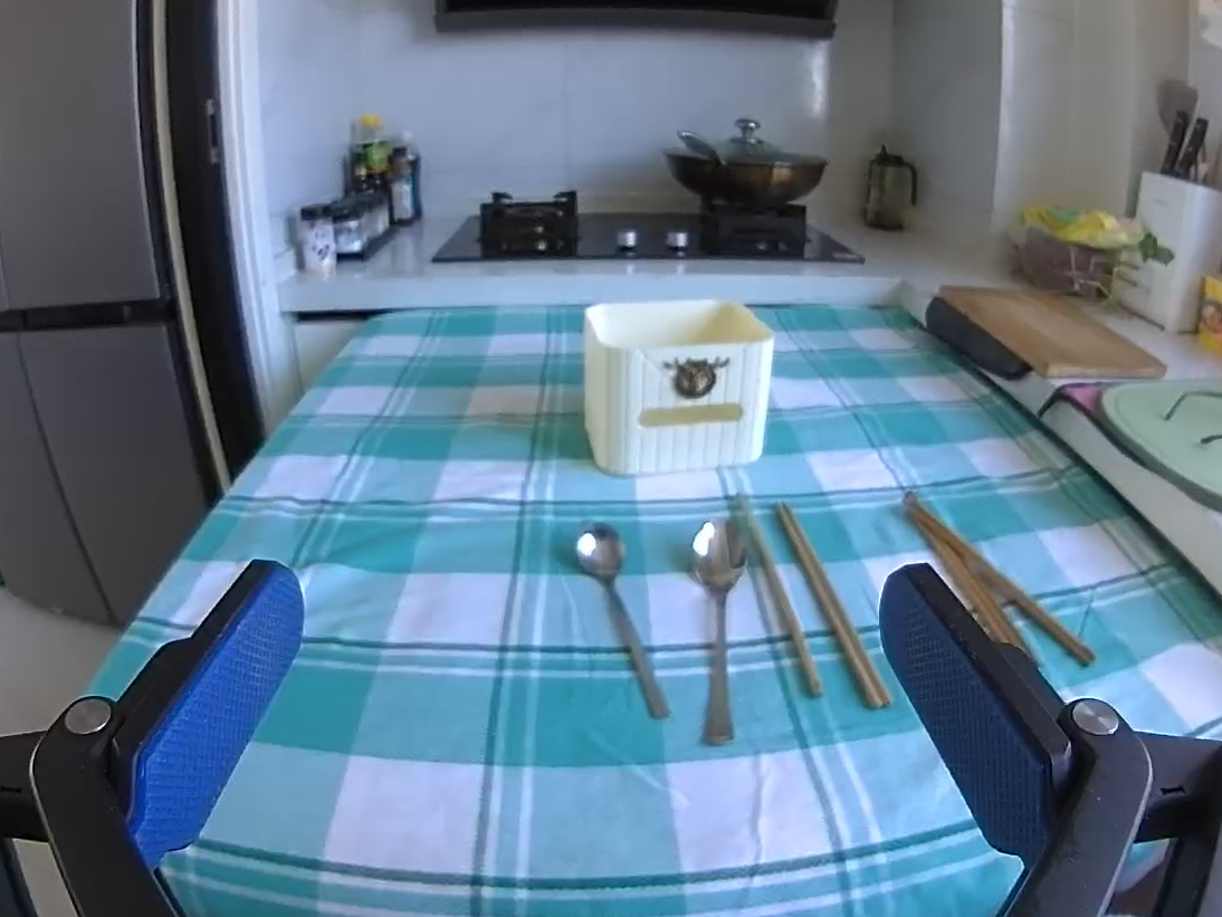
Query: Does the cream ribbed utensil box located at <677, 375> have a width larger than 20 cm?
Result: Nope.
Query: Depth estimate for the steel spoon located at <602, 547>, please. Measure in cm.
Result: 49.1 cm.
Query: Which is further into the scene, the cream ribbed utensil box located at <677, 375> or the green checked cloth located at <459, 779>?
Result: The cream ribbed utensil box.
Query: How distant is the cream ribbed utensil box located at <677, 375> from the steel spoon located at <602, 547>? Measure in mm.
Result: 167 mm.
